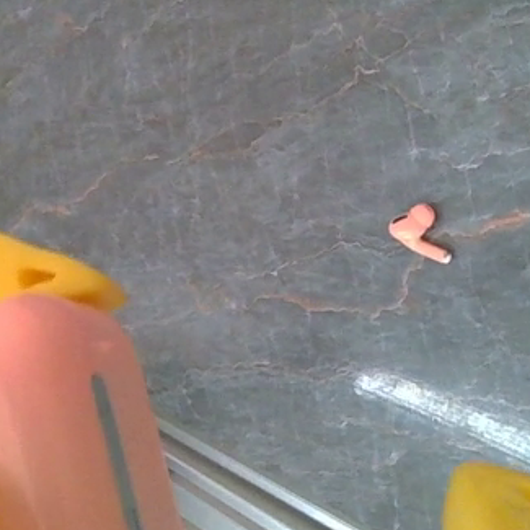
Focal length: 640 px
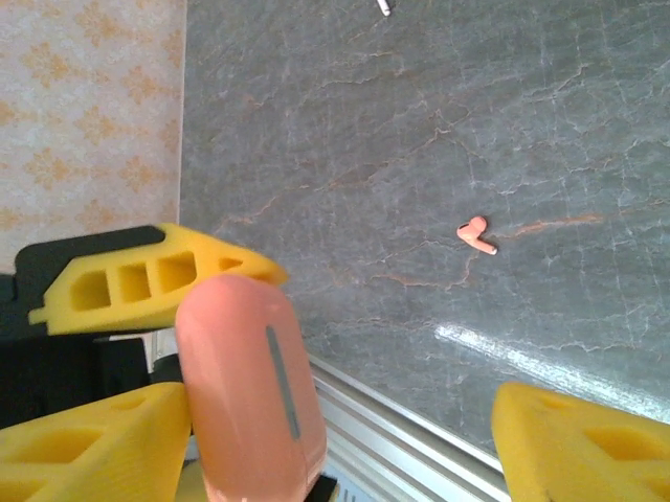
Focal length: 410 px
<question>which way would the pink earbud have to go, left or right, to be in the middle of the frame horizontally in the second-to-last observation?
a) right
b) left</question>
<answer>b</answer>
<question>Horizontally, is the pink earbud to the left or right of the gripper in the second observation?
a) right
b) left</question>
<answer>a</answer>
